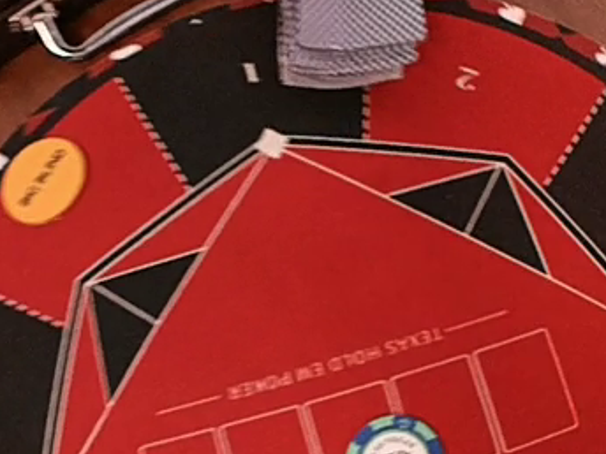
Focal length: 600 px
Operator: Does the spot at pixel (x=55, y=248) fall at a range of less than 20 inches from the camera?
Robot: yes
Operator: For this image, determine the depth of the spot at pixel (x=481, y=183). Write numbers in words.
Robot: eleven inches
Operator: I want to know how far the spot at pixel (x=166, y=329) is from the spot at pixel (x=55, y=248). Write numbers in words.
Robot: three inches
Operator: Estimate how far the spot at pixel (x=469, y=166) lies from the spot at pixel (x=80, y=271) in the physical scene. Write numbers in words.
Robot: eight inches
